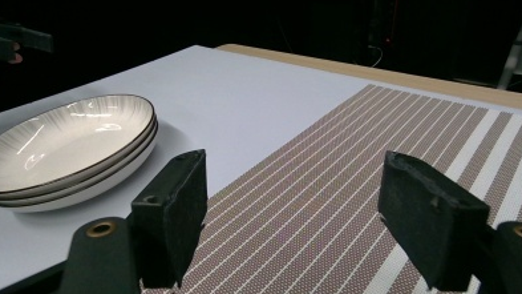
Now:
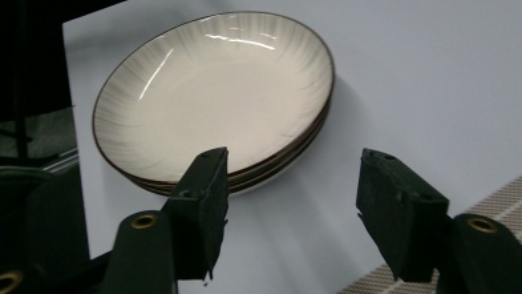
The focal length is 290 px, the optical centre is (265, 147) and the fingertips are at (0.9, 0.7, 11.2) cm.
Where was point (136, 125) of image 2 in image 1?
[6, 176]
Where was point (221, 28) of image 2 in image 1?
[85, 109]
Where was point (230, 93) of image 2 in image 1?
[92, 148]
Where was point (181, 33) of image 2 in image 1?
[52, 116]
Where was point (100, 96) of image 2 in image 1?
out of view
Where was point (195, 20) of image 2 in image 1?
[64, 105]
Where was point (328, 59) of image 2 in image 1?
[152, 110]
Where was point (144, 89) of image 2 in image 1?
[16, 154]
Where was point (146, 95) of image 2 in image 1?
[18, 157]
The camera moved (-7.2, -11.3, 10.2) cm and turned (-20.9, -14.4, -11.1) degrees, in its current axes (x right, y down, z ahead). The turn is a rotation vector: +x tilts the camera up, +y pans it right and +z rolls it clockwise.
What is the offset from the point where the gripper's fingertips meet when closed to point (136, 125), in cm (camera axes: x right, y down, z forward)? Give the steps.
Match in image 1: (6, 176)
Lens distortion: small
Without the rotation = (6, 176) rotated by (20.9, 14.4, 11.1) degrees = (114, 33)
Shift in y = 33 − 125 = -92 px
Pixels from centre = 33 − 147 = -114 px
Depth = (focal length × move down − pixels from centre × move ahead) ÷ shift = (290 × (-11.3) − (-114) × 10.2) ÷ (-92) = (-3277 − (-1162.8)) ÷ (-92) = -2114.2 ÷ (-92) = 23.0 cm
Right of the camera = (x − centre x) × depth ÷ focal length = (136 − 265) × 23.0 ÷ 290 = -10.2 cm
Down from the camera = (y − centre y) × depth ÷ focal length = (125 − 147) × 23.0 ÷ 290 = -1.7 cm
Offset = (right, down, depth) − fingertips = (-10.2, -1.7, 23.0) − (0.9, 0.7, 11.2) = (-11.1, -2.4, 11.8) cm
Between the fingers? no
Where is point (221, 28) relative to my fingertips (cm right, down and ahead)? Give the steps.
Match in image 1: (85, 109)
Lens distortion: small
Without the rotation = (85, 109) rotated by (20.9, 14.4, 11.1) degrees = (178, -27)
Shift in y = -27 − 28 = -55 px
Pixels from centre = -27 − 147 = -174 px
Depth = (focal length × move down − pixels from centre × move ahead) ÷ shift = (290 × (-11.3) − (-174) × 10.2) ÷ (-55) = (-3277 − (-1774.8)) ÷ (-55) = -1502.2 ÷ (-55) = 27.3 cm
Right of the camera = (x − centre x) × depth ÷ focal length = (221 − 265) × 27.3 ÷ 290 = -4.1 cm
Down from the camera = (y − centre y) × depth ÷ focal length = (28 − 147) × 27.3 ÷ 290 = -11.2 cm
Offset = (right, down, depth) − fingertips = (-4.1, -11.2, 27.3) − (0.9, 0.7, 11.2) = (-5.0, -11.9, 16.1) cm
Between the fingers? no
